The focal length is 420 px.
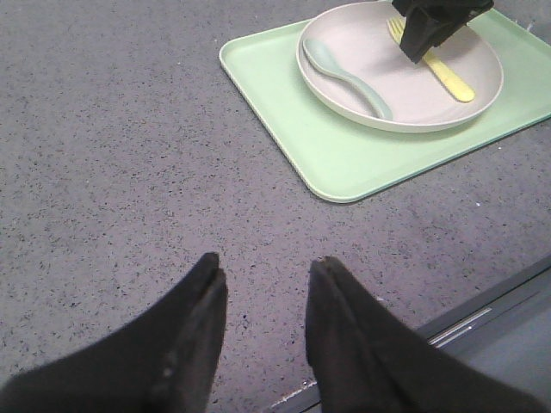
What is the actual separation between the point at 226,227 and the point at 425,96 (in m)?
0.268

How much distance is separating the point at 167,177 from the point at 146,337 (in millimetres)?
331

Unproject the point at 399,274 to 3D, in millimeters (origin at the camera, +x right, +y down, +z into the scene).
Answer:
(98, 69, 337)

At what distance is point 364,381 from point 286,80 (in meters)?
0.433

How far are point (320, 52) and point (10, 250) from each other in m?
0.367

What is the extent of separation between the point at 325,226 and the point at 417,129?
13.6 cm

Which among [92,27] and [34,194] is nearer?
[34,194]

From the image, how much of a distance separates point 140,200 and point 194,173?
0.054 m

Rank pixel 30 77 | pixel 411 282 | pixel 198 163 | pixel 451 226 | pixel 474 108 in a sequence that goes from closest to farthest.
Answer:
pixel 411 282, pixel 451 226, pixel 198 163, pixel 474 108, pixel 30 77

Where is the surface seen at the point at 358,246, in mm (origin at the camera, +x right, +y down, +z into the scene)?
(69, 49, 352)

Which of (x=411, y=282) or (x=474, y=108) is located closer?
(x=411, y=282)

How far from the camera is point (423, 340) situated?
78 millimetres

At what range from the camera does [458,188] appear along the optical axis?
39.3 centimetres

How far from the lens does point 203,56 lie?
20.11 inches

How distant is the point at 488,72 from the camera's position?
1.536 ft

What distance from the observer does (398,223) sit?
0.367 metres

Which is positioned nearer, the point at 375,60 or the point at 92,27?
the point at 375,60

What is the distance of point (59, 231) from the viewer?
1.162 ft

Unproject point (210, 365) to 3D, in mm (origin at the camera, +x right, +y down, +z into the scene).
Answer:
(-15, 41, 98)

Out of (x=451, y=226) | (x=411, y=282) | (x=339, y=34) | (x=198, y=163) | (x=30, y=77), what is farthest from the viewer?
(x=339, y=34)

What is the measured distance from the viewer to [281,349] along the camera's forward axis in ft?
0.981

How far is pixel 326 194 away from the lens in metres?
0.376

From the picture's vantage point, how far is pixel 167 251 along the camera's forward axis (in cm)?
34.5
